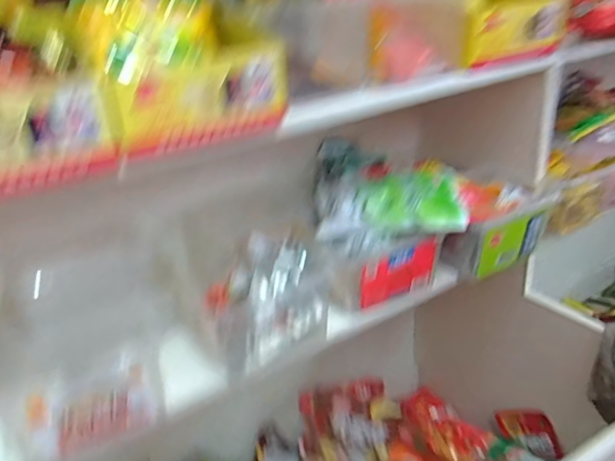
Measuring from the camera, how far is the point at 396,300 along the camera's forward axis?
2.526ft

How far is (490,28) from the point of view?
0.678 meters

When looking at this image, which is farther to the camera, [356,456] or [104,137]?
[356,456]

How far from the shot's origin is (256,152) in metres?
0.917

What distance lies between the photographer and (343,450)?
107.7 cm

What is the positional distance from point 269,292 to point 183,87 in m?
0.300

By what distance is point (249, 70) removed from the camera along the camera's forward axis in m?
0.501

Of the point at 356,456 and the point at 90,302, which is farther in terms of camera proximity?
the point at 356,456

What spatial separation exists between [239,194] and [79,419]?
0.494 m

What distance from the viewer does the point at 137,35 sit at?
21.57 inches

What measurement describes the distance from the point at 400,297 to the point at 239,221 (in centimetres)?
33.7

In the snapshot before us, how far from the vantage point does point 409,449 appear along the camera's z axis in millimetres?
1038

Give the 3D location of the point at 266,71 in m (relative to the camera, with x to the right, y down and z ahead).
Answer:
(-0.044, -0.169, 0.511)

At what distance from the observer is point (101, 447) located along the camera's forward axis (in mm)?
559

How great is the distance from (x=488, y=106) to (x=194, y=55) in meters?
0.928

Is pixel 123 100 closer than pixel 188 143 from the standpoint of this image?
Yes

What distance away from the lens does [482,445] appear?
1.143 metres

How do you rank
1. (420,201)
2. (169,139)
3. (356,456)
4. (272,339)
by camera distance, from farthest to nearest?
1. (356,456)
2. (420,201)
3. (272,339)
4. (169,139)

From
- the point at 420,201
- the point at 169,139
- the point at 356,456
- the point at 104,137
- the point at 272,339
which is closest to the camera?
the point at 104,137

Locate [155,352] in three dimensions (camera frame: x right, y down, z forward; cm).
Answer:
(-23.3, 18.7, 72.1)

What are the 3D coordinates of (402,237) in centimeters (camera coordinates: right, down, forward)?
(14.1, 1.0, 73.6)

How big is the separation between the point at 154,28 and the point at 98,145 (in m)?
0.195

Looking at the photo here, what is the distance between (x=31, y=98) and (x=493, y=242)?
0.674m
